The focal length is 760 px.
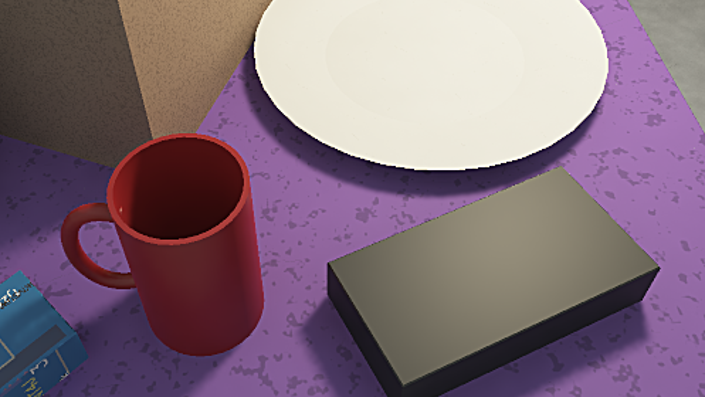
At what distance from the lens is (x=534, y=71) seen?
60.0 cm

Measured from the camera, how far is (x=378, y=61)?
1.994 feet

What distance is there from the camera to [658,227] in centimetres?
51.9

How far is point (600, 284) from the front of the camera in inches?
17.65

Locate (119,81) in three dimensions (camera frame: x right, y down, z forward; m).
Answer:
(-0.145, -0.073, 0.460)

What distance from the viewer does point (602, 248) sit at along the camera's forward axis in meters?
0.463

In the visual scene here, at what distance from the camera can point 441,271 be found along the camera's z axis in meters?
0.450

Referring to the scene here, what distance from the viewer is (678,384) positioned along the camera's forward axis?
453mm

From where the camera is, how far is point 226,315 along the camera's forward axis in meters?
0.424

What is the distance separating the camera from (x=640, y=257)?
460 mm
